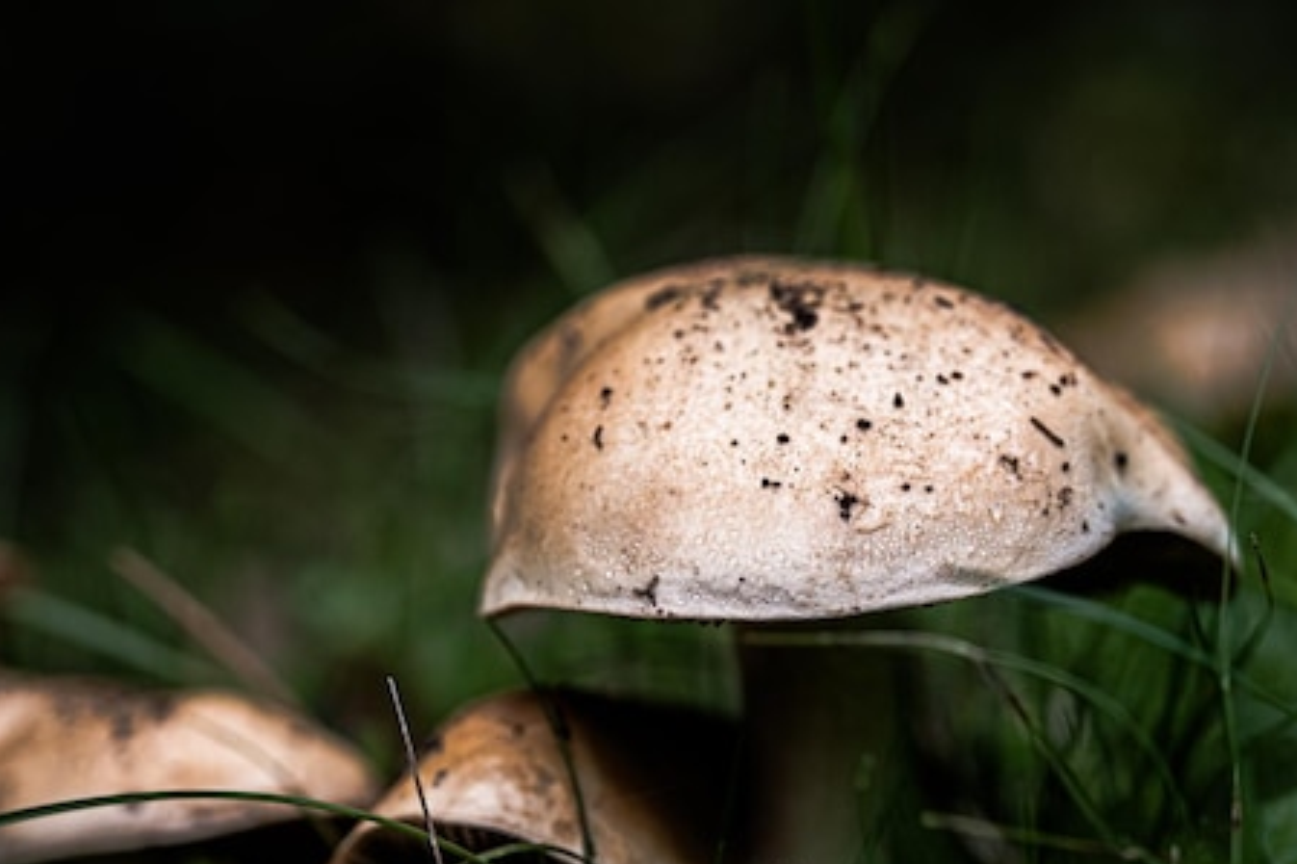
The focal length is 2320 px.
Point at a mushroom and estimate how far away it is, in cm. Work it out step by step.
Position in the image: (821, 507)
Edges: (498, 478), (1232, 547)
Span in the image = √((1232 − 498)² + (547 − 478)²) = 737 px
Physical span ≈ 8.5 cm
Depth = focal length × physical span ÷ span in the image = 2320 × 8.5 ÷ 737 = 26.8 cm
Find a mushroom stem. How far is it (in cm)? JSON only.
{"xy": [821, 827], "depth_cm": 30.1}
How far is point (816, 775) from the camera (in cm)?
30.2
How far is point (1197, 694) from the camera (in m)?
0.313
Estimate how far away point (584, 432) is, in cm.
27.1
